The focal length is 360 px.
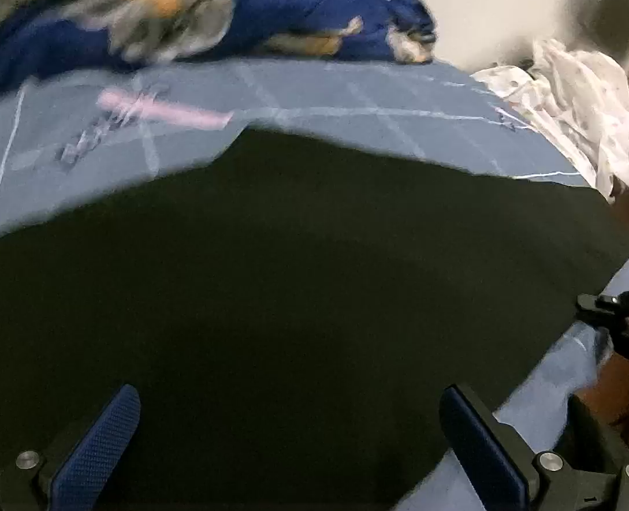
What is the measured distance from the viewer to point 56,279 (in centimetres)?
14.3

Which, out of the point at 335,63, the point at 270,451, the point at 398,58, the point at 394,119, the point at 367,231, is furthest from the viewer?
the point at 398,58

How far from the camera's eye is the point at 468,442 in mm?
85

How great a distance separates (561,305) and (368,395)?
0.210 meters

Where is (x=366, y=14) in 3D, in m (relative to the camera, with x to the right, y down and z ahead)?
(0.086, -0.369, 0.450)

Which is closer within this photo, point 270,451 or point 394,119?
point 270,451

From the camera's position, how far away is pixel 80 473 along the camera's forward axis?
56mm

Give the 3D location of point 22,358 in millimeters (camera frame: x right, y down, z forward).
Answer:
(-130, 44, 114)

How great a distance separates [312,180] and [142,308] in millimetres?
141

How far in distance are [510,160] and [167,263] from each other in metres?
0.452

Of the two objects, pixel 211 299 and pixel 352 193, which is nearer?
pixel 211 299

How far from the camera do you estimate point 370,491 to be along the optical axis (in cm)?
12.7

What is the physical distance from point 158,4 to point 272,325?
349 millimetres

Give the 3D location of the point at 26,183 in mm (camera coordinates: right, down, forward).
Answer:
(-204, -56, 190)

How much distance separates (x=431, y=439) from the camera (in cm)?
14.9

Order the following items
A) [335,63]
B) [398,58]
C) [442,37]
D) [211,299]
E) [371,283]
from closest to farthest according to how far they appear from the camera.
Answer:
[211,299]
[371,283]
[335,63]
[398,58]
[442,37]

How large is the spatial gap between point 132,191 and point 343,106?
0.256 m

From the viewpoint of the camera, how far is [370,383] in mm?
160

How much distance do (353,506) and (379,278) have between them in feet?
0.411

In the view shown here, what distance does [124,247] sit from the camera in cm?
16.7

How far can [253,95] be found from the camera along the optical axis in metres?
0.330

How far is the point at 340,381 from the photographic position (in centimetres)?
15.7
